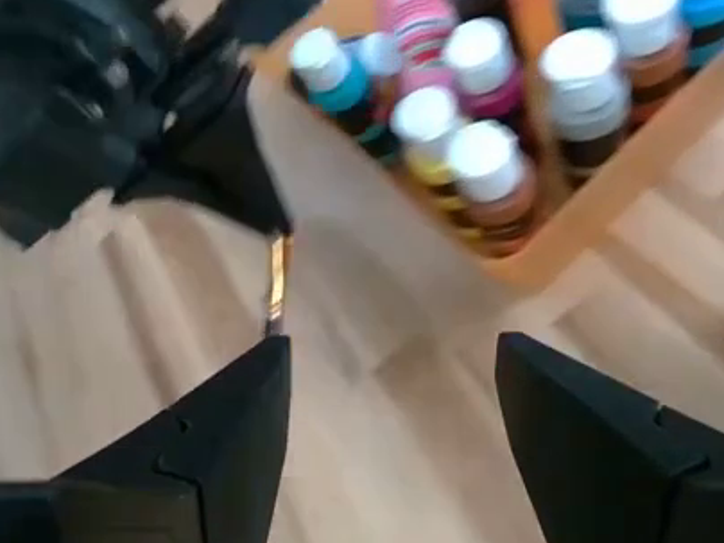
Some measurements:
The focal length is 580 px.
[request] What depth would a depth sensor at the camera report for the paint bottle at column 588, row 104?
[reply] ~24.1 cm
